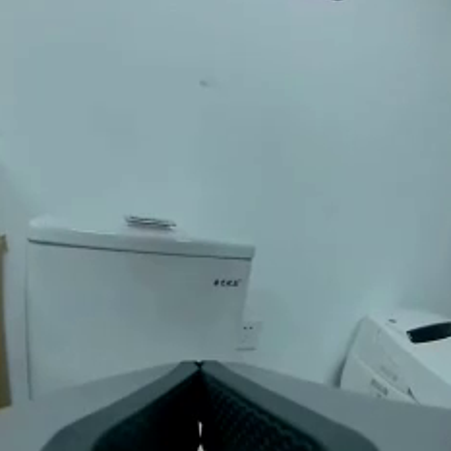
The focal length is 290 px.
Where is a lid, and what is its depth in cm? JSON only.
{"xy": [47, 229], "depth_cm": 38.2}
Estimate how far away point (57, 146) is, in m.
0.561
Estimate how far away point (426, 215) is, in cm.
89.3
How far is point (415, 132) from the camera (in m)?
0.833
